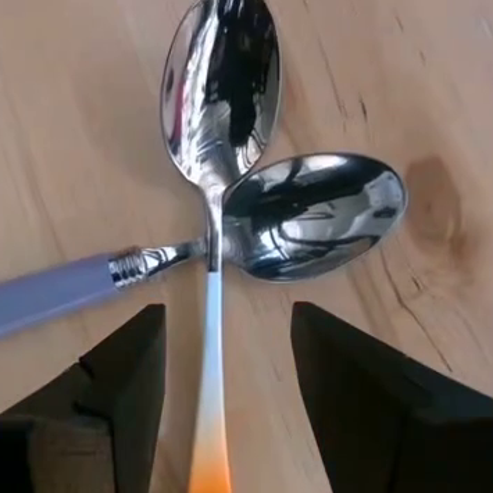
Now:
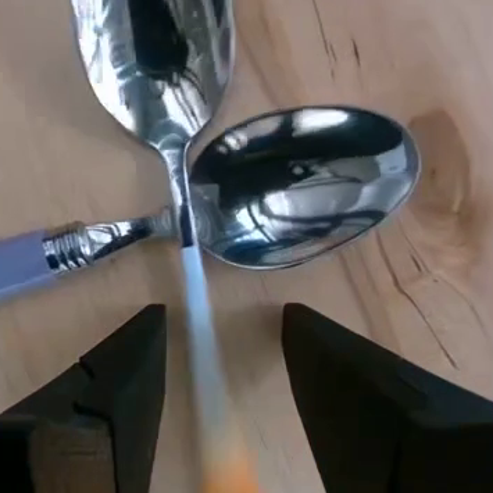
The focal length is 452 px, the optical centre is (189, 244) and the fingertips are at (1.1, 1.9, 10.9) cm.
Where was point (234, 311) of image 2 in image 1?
[264, 319]
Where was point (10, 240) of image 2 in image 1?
[80, 262]
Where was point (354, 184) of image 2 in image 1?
[349, 213]
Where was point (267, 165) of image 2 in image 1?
[284, 199]
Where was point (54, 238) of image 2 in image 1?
[117, 259]
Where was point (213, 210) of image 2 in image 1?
[243, 234]
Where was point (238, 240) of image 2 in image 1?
[262, 258]
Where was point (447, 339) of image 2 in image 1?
[444, 349]
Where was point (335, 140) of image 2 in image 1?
[337, 180]
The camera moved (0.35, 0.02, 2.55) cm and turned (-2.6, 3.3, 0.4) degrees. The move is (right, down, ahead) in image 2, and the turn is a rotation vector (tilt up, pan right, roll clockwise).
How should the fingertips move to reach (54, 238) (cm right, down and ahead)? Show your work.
In image 1: (117, 259)
Lens distortion: small
Corrected for the turn = (117, 259) rotated by (2.6, -3.3, -0.4) degrees = (90, 239)
Disparity in x = 90 − 54 = 36 px
Pixels from centre = 90 − 189 = -99 px
Depth = (focal length × move right − pixels from centre × move ahead) / disparity = (452 × 0.35 − (-99) × 2.55) / 36 = (158.2 − (-252.45)) / 36 = 410.65 / 36 = 11.4 cm
Right of the camera = (x − centre x) × depth / focal length = (54 − 189) × 11.4 / 452 = -3.4 cm
Down from the camera = (y − centre y) × depth / focal length = (238 − 244) × 11.4 / 452 = -0.2 cm
From the fingertips = (right, down, depth) − fingertips = (-3.4, -0.2, 11.4) − (1.1, 1.9, 10.9) = (-4.5, -2.1, 0.5) cm
Is that point where the fingertips would close? maybe
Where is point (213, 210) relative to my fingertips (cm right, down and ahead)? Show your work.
In image 1: (243, 234)
Lens distortion: small
Corrected for the turn = (243, 234) rotated by (2.6, -3.3, -0.4) degrees = (217, 213)
Disparity in x = 217 − 213 = 4 px, too small to triangulate
Depth ≈ 10.2 cm
Right of the camera = (x − centre x) × depth / focal length = (213 − 189) × 10.2 / 452 = 0.5 cm
Down from the camera = (y − centre y) × depth / focal length = (210 − 244) × 10.2 / 452 = -0.8 cm
From the fingertips = (right, down, depth) − fingertips = (0.5, -0.8, 10.2) − (1.1, 1.9, 10.9) = (-0.6, -2.7, -0.7) cm
Is that point where the fingertips would close? no
